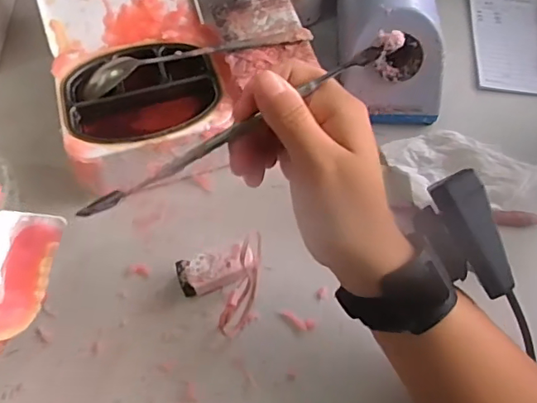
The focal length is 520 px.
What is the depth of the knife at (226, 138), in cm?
26.2
